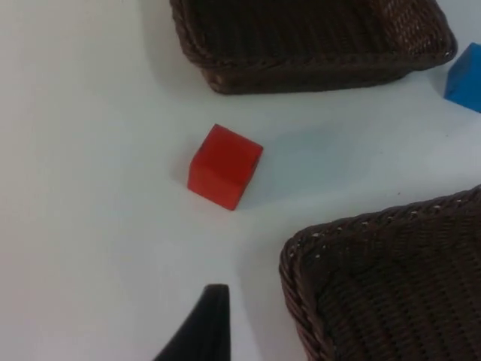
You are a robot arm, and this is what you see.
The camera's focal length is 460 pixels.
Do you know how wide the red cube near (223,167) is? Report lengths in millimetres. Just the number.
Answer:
51
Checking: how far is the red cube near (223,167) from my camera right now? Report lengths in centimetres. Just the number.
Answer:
39.3
